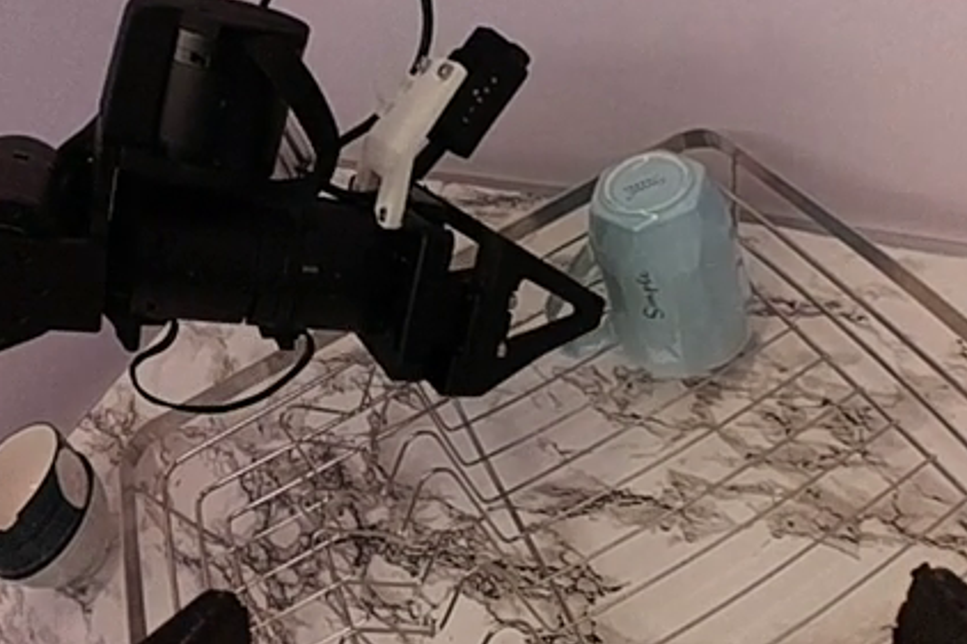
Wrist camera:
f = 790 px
1. Along the horizontal axis, is the end effector right of the pale blue mug?
[A] No
[B] Yes
[A]
2. Vertically in the image, from the rack near (596,576) to the pale blue mug: up or down?
[A] down
[B] up
[B]
3. If the goal is to move the gripper away from the rack near (596,576), is the correct sideways direction left or right?
[A] right
[B] left
[B]
